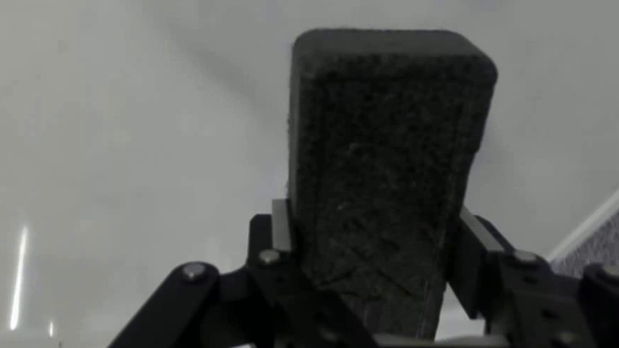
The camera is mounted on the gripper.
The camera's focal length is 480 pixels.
I'm trying to tell which is farther from the camera, the surface at (x=398, y=239) or the surface at (x=423, y=70).
a: the surface at (x=398, y=239)
b: the surface at (x=423, y=70)
a
So how far is the surface at (x=358, y=271) from the surface at (x=394, y=300) (millimetres)? A rough figure will do.
18 millimeters
Q: distance between the surface at (x=382, y=206) and the surface at (x=418, y=235)?
a: 29 millimeters
b: 16 millimeters
b
